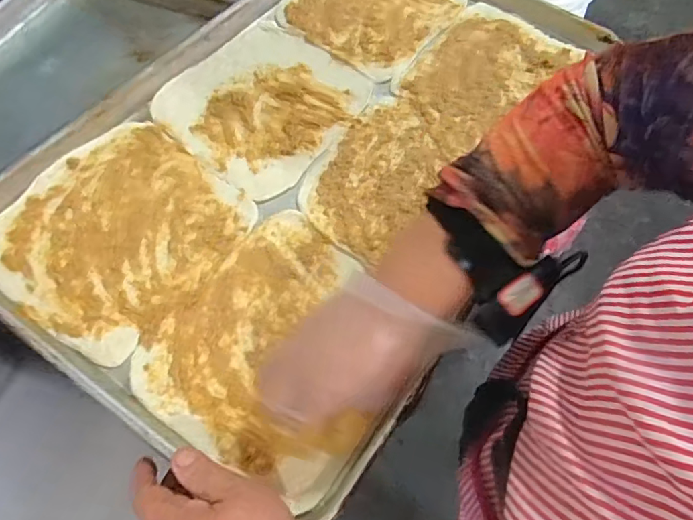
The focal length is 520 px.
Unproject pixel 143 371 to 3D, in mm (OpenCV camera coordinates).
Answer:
(-152, 83, 431)

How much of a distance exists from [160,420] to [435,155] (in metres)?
0.330

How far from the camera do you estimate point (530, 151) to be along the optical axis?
31.8 centimetres

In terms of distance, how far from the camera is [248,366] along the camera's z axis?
16.84 inches

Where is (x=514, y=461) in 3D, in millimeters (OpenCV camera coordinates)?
(111, 131, 337)

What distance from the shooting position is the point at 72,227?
1.625 feet

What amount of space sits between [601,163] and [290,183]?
11.38 inches

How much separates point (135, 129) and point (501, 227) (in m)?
0.391

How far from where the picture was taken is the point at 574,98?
30.6 cm

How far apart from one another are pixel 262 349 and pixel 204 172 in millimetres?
189

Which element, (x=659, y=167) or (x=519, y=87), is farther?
(x=519, y=87)

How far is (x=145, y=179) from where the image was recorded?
51.5cm

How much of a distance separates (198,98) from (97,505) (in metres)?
0.404

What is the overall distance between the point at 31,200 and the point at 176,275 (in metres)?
0.160

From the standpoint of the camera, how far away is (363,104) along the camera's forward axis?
1.799 feet

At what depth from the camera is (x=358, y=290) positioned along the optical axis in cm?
35.2

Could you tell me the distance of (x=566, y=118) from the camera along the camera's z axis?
12.05 inches

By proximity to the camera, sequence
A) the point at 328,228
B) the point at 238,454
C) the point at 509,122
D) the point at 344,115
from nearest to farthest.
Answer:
the point at 509,122
the point at 238,454
the point at 328,228
the point at 344,115

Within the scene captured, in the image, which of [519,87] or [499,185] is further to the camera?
[519,87]

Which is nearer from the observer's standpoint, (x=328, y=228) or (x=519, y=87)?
(x=328, y=228)

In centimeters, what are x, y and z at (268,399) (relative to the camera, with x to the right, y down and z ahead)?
(-4.9, 9.2, 36.7)

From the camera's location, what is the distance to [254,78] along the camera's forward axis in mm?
567

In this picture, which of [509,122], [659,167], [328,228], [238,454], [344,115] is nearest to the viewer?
[659,167]
